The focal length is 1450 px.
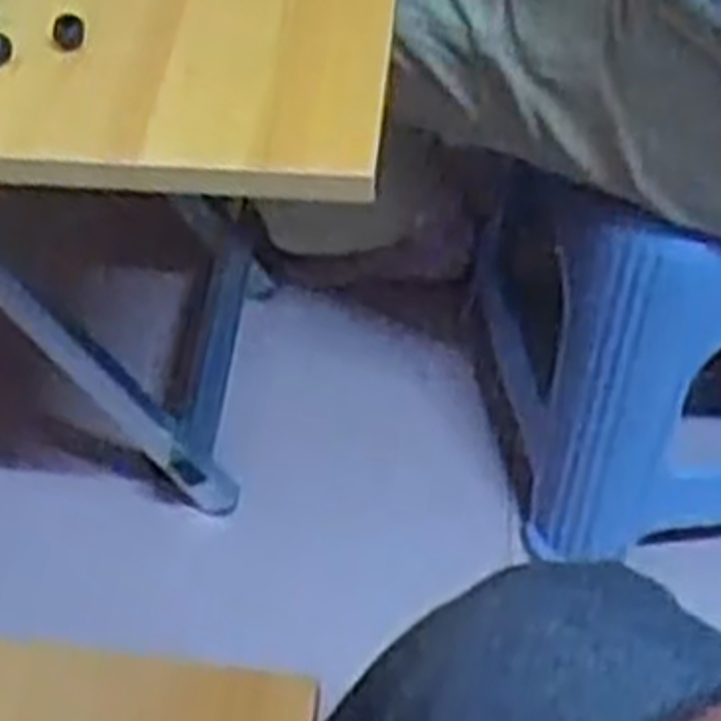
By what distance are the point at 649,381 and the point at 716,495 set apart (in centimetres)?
10.9

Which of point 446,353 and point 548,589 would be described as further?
point 446,353

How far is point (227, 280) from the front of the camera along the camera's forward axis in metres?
1.17

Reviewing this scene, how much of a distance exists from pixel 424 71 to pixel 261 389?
352 millimetres

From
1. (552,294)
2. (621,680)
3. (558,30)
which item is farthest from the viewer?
(552,294)

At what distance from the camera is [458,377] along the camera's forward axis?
3.678 ft

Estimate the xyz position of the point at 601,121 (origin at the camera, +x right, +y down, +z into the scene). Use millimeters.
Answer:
(132, -131, 794)

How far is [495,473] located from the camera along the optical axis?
109.7 cm

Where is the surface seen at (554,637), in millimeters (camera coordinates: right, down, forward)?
(54, 77, 427)

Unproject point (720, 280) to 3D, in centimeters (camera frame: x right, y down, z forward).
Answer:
(21.1, -4.8, 87.1)

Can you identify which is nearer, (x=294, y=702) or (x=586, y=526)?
(x=294, y=702)

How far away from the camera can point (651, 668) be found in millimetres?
421

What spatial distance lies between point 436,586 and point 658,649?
706mm

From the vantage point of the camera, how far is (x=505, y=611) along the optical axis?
44.1cm

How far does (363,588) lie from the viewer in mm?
1133

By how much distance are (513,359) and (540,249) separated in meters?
0.12

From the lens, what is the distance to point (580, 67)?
77.7 cm

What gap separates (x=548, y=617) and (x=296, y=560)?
71.0 cm

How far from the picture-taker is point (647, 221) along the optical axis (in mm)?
847

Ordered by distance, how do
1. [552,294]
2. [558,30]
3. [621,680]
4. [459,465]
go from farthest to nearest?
[459,465] → [552,294] → [558,30] → [621,680]

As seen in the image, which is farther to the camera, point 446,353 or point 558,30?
point 446,353

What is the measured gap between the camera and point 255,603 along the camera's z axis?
1.14 m

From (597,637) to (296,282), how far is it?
800mm
